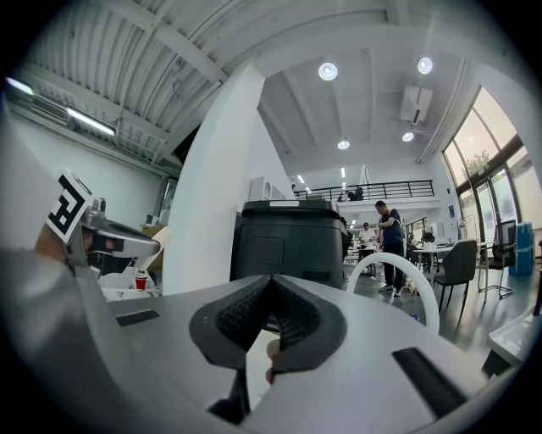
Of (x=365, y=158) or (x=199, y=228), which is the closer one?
(x=199, y=228)

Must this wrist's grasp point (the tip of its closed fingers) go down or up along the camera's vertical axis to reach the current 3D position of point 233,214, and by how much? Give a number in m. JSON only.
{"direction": "up", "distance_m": 0.052}

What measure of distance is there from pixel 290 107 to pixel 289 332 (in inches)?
215.49

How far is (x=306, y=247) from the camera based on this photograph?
54.6 cm

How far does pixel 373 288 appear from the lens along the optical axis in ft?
6.370

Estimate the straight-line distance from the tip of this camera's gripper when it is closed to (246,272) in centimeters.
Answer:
56.2

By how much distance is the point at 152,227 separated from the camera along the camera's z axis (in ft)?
3.462

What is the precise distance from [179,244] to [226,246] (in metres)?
0.208

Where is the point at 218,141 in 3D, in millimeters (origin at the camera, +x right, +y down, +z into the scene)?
(-251, -338, 533)

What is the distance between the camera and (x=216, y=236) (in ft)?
1.699

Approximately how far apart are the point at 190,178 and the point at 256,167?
2.026 meters

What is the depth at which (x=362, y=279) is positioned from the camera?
266.6 cm

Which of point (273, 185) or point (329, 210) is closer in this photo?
point (329, 210)

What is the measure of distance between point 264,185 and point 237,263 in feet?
5.521

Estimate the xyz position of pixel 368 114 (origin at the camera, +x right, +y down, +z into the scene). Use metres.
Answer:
(3.397, -3.517, 3.180)

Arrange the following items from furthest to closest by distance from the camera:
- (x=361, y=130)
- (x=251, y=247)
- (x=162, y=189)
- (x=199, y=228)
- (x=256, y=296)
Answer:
1. (x=361, y=130)
2. (x=162, y=189)
3. (x=251, y=247)
4. (x=199, y=228)
5. (x=256, y=296)

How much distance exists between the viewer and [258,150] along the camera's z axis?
249.4 centimetres

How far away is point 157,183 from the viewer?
301.0 cm

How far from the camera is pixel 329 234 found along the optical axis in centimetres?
54.8

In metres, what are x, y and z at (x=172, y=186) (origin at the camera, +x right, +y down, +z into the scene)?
(-1.715, -0.477, 1.851)

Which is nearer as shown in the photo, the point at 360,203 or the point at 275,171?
the point at 275,171

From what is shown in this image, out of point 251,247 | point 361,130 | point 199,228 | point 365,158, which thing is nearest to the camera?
point 199,228

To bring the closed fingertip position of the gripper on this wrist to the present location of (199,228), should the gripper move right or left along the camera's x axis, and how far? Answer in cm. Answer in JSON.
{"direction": "left", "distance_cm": 27.1}

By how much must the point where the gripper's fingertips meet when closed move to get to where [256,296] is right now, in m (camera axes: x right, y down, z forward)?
(-0.005, 0.008, -0.022)

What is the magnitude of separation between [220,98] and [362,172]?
6.341 meters

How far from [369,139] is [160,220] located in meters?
7.130

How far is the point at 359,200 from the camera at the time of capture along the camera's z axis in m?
4.961
